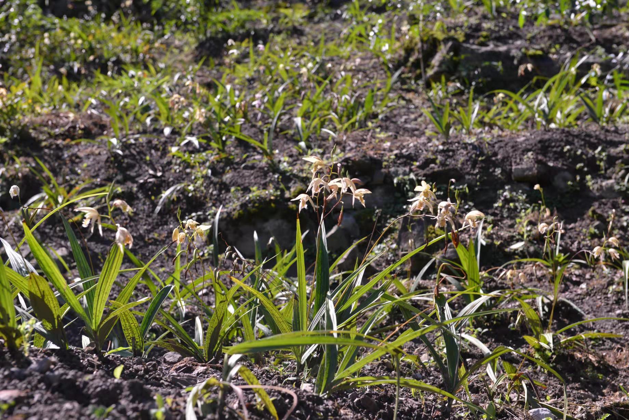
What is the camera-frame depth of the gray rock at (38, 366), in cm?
329.1
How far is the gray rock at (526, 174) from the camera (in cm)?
415.3
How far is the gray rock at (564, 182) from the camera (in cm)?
418.7
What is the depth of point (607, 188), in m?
4.10
